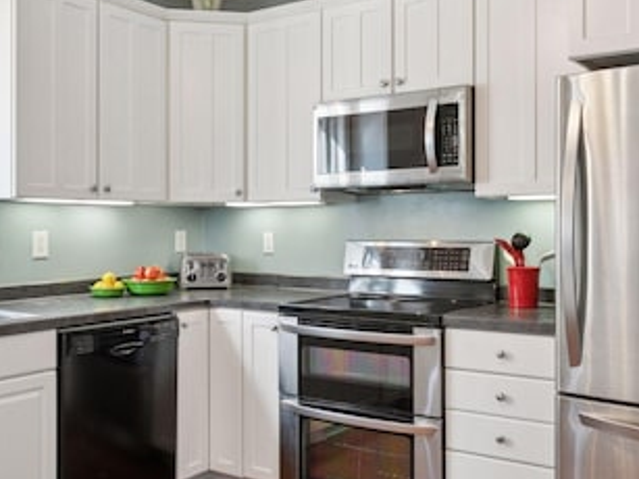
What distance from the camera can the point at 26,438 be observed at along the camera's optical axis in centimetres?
271

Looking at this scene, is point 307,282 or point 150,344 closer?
point 150,344

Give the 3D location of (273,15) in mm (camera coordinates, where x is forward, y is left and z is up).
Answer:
(3717, 229, 1104)

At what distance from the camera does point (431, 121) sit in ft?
10.3

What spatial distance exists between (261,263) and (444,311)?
1412 mm

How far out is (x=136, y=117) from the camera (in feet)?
11.8

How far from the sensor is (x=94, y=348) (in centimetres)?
294

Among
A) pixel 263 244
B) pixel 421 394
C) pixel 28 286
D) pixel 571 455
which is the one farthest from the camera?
pixel 263 244

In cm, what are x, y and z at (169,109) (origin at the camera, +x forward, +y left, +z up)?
(375, 75, 65)

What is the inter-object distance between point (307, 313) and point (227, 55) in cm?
147

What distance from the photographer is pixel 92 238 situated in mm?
3730

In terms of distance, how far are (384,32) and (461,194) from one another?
81 centimetres

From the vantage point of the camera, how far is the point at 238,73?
381 centimetres

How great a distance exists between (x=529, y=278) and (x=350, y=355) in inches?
31.1

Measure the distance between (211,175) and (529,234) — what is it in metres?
1.57

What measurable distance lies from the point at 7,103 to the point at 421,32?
5.81ft

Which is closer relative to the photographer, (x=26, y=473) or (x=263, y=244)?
(x=26, y=473)

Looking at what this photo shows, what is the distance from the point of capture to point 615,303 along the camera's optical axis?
2.30m

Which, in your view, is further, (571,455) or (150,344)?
(150,344)

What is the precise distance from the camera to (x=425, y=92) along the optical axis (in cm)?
321

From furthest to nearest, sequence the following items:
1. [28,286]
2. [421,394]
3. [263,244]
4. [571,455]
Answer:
[263,244]
[28,286]
[421,394]
[571,455]

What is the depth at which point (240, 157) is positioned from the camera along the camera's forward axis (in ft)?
12.5

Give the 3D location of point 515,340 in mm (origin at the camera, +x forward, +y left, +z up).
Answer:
(2696, -692, -358)
